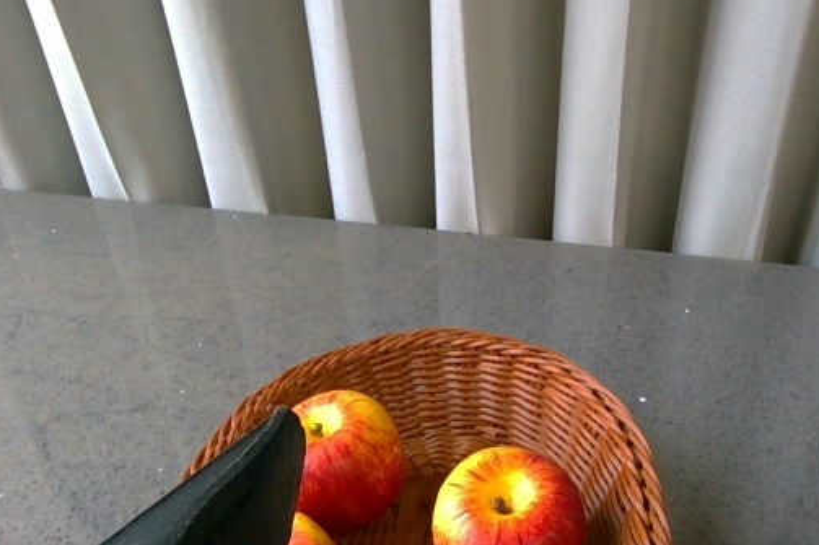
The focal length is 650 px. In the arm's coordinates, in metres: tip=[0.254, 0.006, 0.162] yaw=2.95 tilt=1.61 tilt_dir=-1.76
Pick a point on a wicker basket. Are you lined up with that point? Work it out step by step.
Wicker basket: pixel (461, 391)
Spot straight below the gripper: below the image
Gap right in the image: about -0.029 m
Gap up in the image: about 0.262 m
Image right, in the arm's axes = (cos(yaw), sin(yaw)) = (cos(2.95), sin(2.95)) = (-0.982, 0.190)
Image up, in the arm's axes = (-sin(yaw), cos(yaw)) = (-0.190, -0.982)
Move = gap right * image right + gap up * image up = -0.029 * (-0.982, 0.190) + 0.262 * (-0.190, -0.982) = (-0.021, -0.263) m
Target = tip + move = (0.254, 0.006) + (-0.021, -0.263) = (0.233, -0.257) m
Length of the move = sqrt((-0.021)^2 + (-0.263)^2) = 0.264 m
Lined up (within 0.02 m)? 0.264 >= 0.02, so no
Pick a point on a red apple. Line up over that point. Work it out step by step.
Red apple: pixel (508, 521)
Spot straight below the gripper: below the image
Gap right in the image: about -0.001 m
Gap up in the image: about 0.124 m
Image right, in the arm's axes = (cos(yaw), sin(yaw)) = (cos(2.95), sin(2.95)) = (-0.982, 0.190)
Image up, in the arm's axes = (-sin(yaw), cos(yaw)) = (-0.190, -0.982)
Move = gap right * image right + gap up * image up = -0.001 * (-0.982, 0.190) + 0.124 * (-0.190, -0.982) = (-0.023, -0.122) m
Target = tip + move = (0.254, 0.006) + (-0.023, -0.122) = (0.231, -0.116) m
Length of the move = sqrt((-0.023)^2 + (-0.122)^2) = 0.124 m
Lined up before the move (within 0.02 m)? 0.124 >= 0.02, so no
